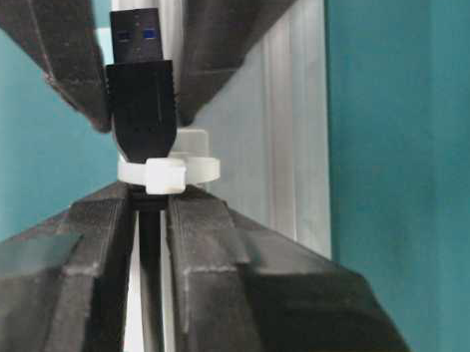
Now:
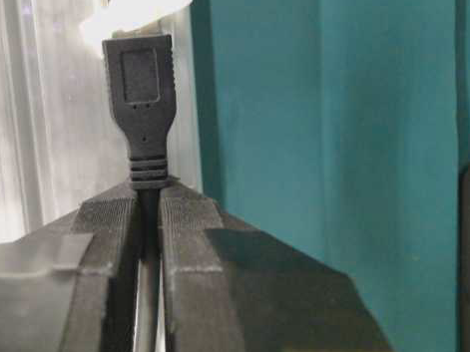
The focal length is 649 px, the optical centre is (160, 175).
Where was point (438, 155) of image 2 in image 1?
out of view
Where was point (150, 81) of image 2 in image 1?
moved
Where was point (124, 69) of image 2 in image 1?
moved
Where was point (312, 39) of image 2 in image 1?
out of view
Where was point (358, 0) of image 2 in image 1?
out of view
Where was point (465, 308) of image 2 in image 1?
out of view
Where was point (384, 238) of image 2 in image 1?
out of view
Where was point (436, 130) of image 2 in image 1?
out of view
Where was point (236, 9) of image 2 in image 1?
out of view
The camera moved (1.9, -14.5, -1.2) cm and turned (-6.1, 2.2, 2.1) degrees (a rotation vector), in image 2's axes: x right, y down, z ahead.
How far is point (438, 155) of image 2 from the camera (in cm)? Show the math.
Same point in image 1: out of view, so can't triangulate
Estimated depth ≈ 20.4 cm
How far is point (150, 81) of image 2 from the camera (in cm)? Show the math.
Same point in image 1: it moved, so can't triangulate
Estimated depth ≈ 14.1 cm
